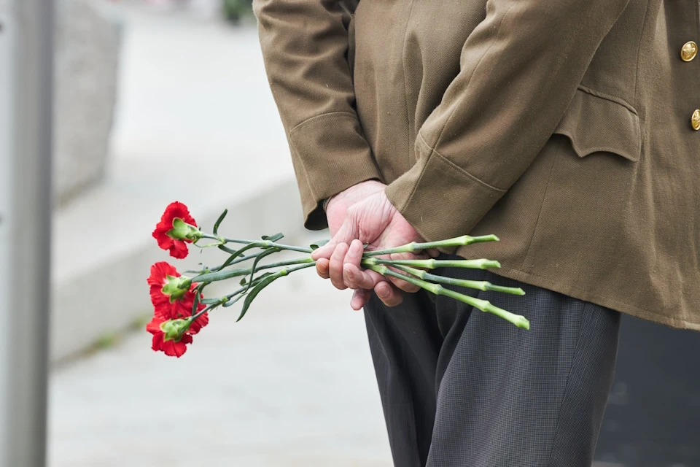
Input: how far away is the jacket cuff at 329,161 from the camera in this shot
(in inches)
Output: 63.9 inches, roughly.
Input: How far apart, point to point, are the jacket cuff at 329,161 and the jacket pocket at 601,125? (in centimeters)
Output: Around 33.6 centimeters, point to point.
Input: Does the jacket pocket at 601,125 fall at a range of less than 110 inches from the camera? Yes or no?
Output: yes
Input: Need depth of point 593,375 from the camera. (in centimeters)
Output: Roughly 149.2 centimeters from the viewpoint.
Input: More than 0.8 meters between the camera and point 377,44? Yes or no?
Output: yes
